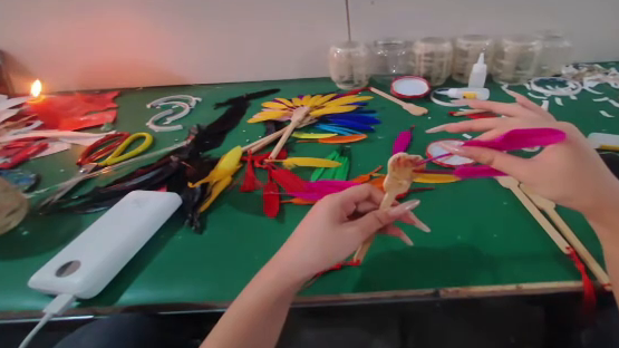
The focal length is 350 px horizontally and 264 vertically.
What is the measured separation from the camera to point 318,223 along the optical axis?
294 millimetres

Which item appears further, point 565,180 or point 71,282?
point 71,282

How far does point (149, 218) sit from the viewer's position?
44.9 cm

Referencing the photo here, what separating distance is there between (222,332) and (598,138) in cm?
54.4

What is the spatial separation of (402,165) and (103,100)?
0.78 meters

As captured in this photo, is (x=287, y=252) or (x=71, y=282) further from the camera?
(x=71, y=282)

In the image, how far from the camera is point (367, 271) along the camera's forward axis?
1.208ft

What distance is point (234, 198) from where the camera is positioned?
0.49 metres

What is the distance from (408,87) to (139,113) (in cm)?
54.0

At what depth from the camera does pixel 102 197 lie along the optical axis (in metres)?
0.53

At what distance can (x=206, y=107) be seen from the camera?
71.8 centimetres

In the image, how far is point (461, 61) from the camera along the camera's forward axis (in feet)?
2.05

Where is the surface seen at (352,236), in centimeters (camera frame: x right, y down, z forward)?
(3.5, 6.1, 28.8)

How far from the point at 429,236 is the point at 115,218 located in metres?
0.35

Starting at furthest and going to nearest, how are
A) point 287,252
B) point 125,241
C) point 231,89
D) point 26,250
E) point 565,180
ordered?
1. point 231,89
2. point 26,250
3. point 125,241
4. point 287,252
5. point 565,180

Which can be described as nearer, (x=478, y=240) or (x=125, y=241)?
(x=478, y=240)

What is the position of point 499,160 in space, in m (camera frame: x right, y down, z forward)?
(0.138, -0.012, 0.243)

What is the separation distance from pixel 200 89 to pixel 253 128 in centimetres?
27.7

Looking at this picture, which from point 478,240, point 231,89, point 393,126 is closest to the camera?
point 478,240

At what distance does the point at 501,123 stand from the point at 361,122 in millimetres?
349

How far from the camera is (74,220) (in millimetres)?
506

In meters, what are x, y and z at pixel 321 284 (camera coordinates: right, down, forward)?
(0.015, 0.134, 0.369)

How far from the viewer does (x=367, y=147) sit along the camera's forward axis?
20.72 inches
